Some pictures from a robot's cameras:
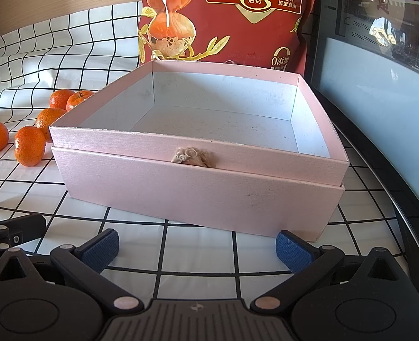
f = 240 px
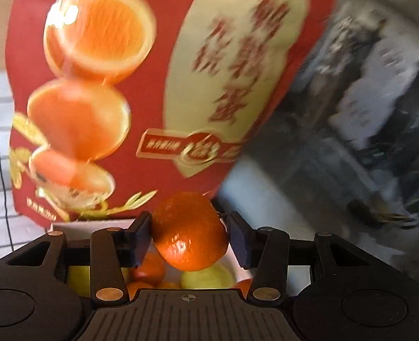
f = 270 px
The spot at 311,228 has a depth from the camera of 29 centimetres.
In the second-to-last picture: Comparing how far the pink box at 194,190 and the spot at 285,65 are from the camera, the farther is the spot at 285,65.
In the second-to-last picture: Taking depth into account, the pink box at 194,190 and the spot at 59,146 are 10 centimetres apart.
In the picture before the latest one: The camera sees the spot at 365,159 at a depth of 20 centimetres.
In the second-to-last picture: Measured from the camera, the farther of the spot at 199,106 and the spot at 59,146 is the spot at 199,106.
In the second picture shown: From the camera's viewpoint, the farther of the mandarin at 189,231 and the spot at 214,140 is the spot at 214,140.
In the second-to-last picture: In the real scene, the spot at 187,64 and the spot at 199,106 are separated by 6 centimetres, point to point.
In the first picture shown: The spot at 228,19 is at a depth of 25 centimetres.
